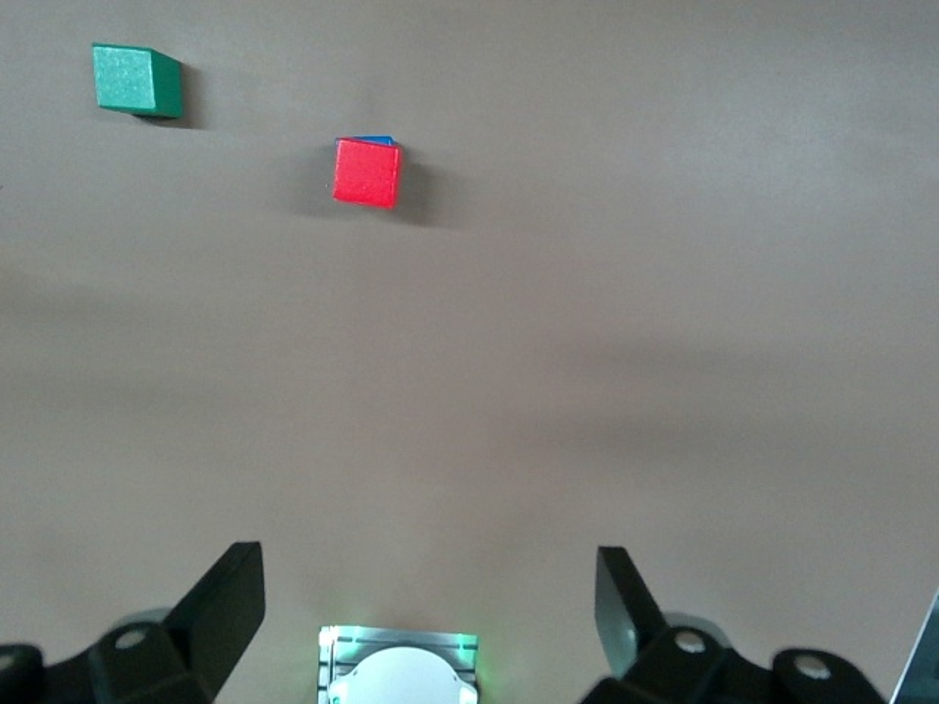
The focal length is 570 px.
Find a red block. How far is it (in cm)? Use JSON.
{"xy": [366, 172], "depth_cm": 46.6}
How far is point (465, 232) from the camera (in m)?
0.570
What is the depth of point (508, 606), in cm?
69.7
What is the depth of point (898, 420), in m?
0.647
